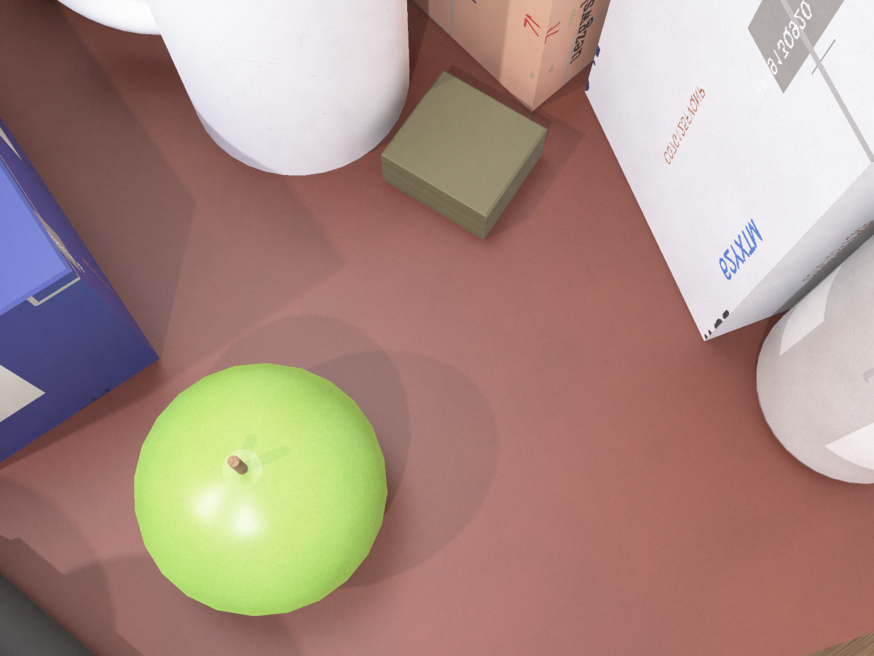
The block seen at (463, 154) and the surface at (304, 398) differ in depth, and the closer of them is the surface at (304, 398).
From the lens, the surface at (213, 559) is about 212 millimetres away.
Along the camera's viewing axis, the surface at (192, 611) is 257 millimetres out.
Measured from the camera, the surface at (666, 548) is 262 millimetres away.
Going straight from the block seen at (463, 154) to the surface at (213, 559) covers 130 millimetres.
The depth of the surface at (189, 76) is 259 millimetres.
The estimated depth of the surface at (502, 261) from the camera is 286 millimetres.
